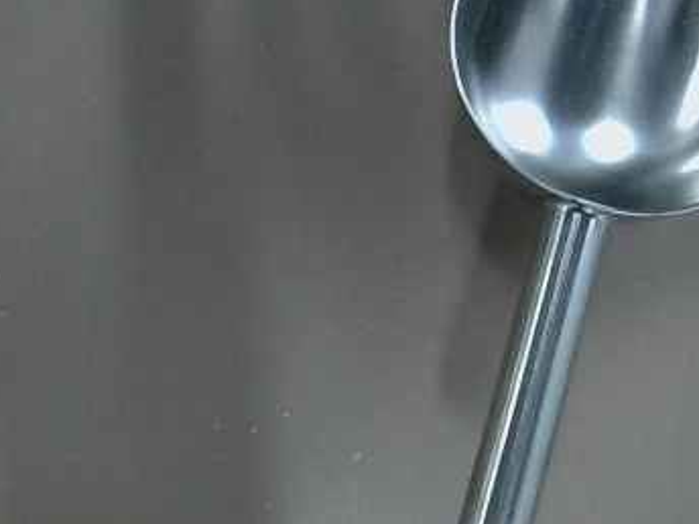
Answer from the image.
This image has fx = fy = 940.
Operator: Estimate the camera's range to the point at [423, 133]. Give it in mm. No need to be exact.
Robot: 293
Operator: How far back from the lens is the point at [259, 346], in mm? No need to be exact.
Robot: 297
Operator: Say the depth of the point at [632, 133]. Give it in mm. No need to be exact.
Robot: 267
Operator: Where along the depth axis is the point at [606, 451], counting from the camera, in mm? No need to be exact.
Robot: 296
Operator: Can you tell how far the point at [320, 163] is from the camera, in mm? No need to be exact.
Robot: 294
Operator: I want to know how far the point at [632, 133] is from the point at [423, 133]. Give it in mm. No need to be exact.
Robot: 63
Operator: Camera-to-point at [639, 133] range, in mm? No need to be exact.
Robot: 266
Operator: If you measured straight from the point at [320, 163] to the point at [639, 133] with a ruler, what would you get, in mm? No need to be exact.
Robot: 96
